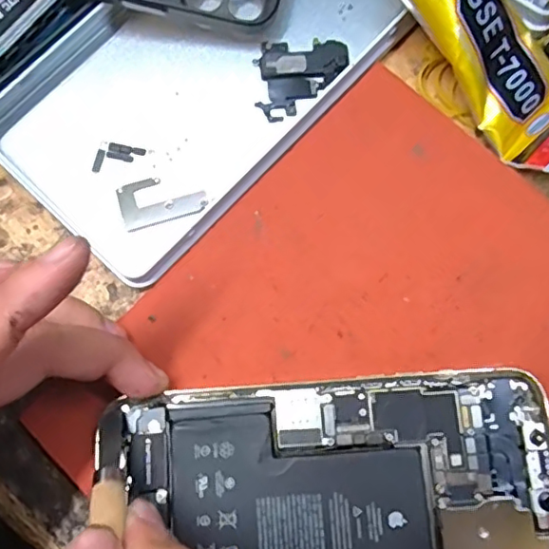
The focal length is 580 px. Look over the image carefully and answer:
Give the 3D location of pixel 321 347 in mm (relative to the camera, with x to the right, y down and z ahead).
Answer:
(18, 28, 222)

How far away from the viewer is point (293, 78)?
0.249m

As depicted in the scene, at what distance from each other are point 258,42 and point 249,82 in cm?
2.0

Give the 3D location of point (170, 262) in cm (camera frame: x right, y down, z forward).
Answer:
(-4.1, -0.5, 22.7)

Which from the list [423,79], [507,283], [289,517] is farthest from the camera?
[423,79]

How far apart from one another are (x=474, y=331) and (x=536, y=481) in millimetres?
56

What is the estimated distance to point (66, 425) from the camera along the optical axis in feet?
0.716

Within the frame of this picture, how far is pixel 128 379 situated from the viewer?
20.3 centimetres

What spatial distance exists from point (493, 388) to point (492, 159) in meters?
0.093

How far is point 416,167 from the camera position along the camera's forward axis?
0.238 m

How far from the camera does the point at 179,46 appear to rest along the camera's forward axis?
0.841 ft

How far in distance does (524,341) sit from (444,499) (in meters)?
0.066

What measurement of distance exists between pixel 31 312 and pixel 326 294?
112 millimetres

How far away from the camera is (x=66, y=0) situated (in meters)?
0.244

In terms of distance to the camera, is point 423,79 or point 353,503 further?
point 423,79

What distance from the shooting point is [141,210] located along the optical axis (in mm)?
239

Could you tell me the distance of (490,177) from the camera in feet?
0.775

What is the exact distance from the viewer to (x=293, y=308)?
0.225 metres

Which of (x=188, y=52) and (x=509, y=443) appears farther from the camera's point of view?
(x=188, y=52)

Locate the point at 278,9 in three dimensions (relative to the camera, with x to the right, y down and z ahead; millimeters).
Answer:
(2, -116, 255)

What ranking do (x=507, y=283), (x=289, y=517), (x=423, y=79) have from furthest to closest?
(x=423, y=79), (x=507, y=283), (x=289, y=517)

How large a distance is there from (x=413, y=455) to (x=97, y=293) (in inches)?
5.35
